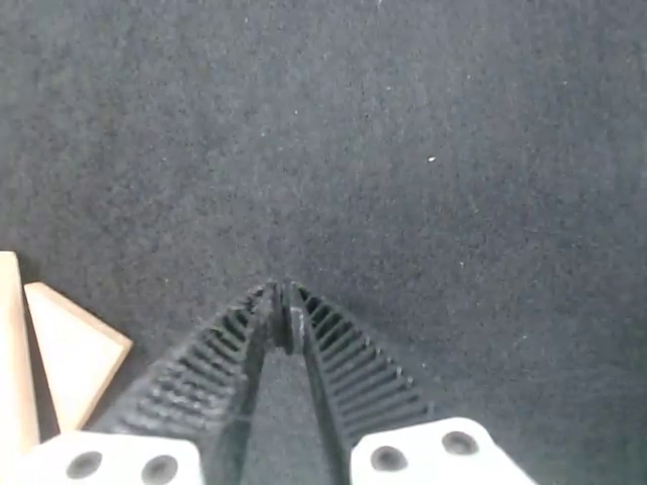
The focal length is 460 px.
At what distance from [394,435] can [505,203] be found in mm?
84

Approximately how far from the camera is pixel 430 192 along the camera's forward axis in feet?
0.45

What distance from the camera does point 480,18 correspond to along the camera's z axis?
13.2 cm

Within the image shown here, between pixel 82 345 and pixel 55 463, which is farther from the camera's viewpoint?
pixel 82 345

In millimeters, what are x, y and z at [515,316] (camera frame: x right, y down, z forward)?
(59, 24, 138)

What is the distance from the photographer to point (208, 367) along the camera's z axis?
0.310 feet

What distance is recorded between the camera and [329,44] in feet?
0.44

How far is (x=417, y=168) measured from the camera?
136 millimetres

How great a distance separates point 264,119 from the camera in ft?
0.45

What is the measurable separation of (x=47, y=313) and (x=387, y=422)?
0.11m

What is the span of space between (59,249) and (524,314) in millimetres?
143

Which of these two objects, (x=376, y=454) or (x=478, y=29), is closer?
(x=376, y=454)

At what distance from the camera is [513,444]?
14.1 centimetres

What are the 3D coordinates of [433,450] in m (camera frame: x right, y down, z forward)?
(0.019, 0.035, 0.075)

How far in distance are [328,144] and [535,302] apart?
0.08 m

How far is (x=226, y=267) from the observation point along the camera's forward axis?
5.54 inches

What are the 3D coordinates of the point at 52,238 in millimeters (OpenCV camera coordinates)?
(-82, 1, 143)

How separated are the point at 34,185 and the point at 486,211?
0.450 feet

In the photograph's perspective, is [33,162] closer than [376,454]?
No

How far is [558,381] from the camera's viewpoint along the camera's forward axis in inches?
5.47
